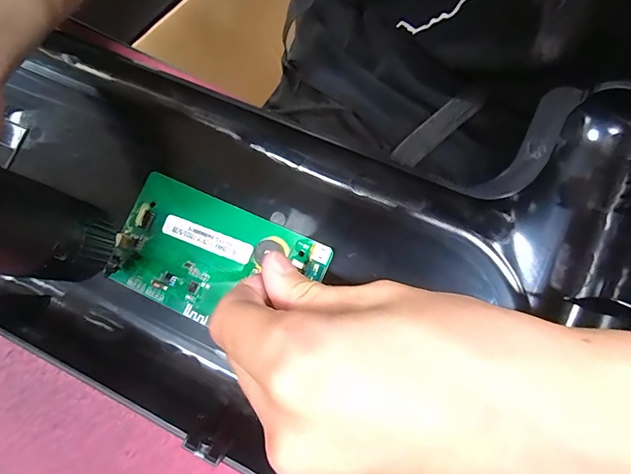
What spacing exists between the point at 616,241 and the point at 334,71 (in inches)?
12.18

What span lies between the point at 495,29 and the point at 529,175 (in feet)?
0.58

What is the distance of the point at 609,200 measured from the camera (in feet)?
0.60

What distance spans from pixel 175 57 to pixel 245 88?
0.10 metres

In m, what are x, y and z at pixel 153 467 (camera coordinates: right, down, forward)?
(-0.080, 0.114, 0.202)

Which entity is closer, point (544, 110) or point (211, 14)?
point (544, 110)

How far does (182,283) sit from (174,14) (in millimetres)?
445

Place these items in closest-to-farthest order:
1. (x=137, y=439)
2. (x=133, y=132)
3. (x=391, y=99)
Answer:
(x=137, y=439) < (x=133, y=132) < (x=391, y=99)

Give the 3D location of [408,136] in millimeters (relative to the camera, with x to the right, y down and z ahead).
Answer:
(84, -91, 367)

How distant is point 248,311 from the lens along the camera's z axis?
0.424ft

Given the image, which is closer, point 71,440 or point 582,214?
point 582,214

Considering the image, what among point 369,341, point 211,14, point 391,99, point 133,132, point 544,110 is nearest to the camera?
point 369,341

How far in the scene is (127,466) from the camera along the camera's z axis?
0.20 m

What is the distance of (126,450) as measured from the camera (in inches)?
8.05

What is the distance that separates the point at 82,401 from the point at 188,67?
45.6cm

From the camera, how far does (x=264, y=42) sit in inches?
22.68

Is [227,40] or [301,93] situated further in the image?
[227,40]

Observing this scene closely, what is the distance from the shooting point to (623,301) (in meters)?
0.15

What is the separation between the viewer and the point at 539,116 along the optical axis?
0.18 m

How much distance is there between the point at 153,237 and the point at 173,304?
0.121 ft

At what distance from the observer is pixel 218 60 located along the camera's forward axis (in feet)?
1.83

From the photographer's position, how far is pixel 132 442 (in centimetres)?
20.5

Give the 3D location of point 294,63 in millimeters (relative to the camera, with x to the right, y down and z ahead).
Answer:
(-21, -179, 418)
